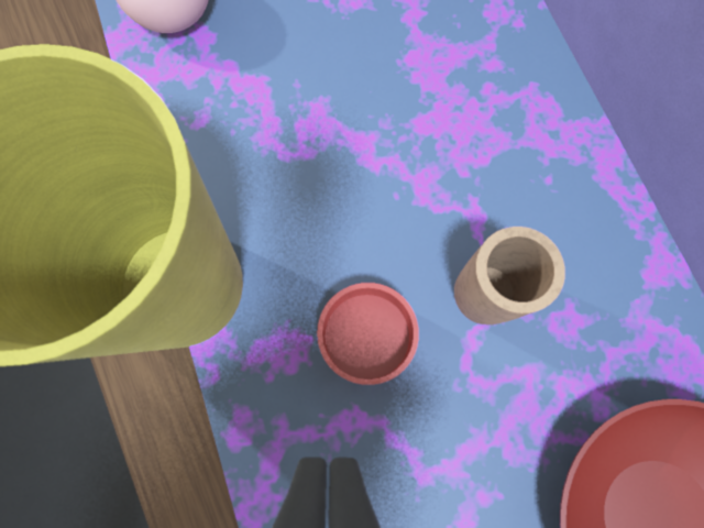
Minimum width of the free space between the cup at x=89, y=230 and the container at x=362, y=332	3.5 cm
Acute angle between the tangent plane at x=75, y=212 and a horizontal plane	84°
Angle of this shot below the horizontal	77°
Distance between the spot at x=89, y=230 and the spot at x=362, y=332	11.1 cm
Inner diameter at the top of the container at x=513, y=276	2.3 cm
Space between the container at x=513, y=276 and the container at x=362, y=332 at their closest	2.1 cm
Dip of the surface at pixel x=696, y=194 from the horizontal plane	90°
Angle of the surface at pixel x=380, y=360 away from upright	90°
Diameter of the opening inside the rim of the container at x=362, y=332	3.5 cm
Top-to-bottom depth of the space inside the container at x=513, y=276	4.6 cm
